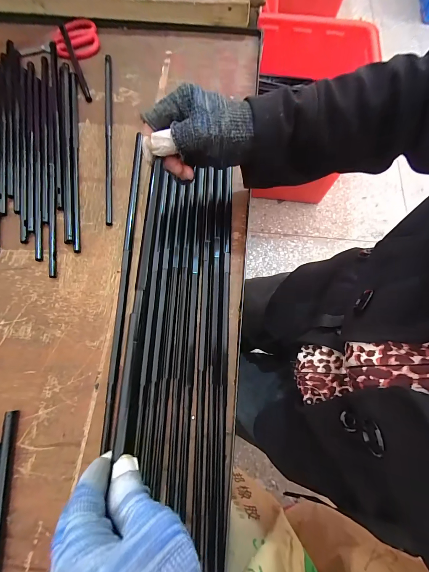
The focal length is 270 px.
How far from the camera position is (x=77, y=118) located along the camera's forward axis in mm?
433

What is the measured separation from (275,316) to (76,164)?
389 mm

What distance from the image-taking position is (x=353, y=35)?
0.934 m

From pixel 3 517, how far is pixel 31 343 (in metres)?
0.166

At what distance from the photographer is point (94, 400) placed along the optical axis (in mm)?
298

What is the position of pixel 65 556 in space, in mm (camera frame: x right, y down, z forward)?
(-76, 138, 136)

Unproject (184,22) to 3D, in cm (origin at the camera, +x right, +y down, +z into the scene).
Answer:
(-5.6, -48.4, 49.2)

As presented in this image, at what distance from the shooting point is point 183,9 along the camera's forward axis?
477 millimetres

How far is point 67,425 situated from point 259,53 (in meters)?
0.645

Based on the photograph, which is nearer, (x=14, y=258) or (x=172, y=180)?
(x=172, y=180)

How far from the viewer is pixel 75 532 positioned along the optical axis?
0.145 meters

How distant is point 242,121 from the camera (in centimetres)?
26.3

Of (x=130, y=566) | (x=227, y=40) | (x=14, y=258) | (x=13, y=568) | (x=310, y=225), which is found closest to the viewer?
(x=130, y=566)

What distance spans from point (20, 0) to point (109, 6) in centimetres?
16.4

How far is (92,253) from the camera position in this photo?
35.5 cm

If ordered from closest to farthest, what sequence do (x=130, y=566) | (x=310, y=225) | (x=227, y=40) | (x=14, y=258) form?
(x=130, y=566)
(x=14, y=258)
(x=227, y=40)
(x=310, y=225)

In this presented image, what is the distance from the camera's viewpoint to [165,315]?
0.331 metres

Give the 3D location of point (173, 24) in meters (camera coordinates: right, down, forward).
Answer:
(-0.077, -0.483, 0.496)

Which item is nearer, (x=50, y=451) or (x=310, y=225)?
(x=50, y=451)

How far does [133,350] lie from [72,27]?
0.601 metres

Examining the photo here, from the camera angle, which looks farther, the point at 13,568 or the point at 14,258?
the point at 14,258

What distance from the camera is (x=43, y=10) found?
1.633ft

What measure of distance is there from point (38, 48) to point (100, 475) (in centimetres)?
67.9
